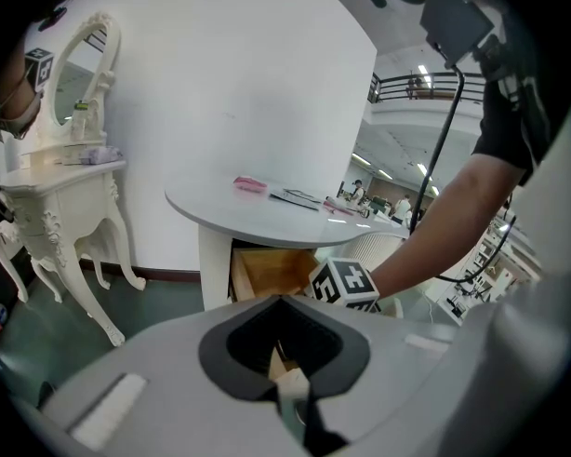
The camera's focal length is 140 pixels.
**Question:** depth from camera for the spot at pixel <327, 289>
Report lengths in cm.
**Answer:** About 17.5 cm.

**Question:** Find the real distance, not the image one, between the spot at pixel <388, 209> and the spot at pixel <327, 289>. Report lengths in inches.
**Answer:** About 221.6 in.

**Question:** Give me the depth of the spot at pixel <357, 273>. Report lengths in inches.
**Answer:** About 7.1 in.

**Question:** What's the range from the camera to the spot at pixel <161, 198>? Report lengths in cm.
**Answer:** About 55.3 cm.

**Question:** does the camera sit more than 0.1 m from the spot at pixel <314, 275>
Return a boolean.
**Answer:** True

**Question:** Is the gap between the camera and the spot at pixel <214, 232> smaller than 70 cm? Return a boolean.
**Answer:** True

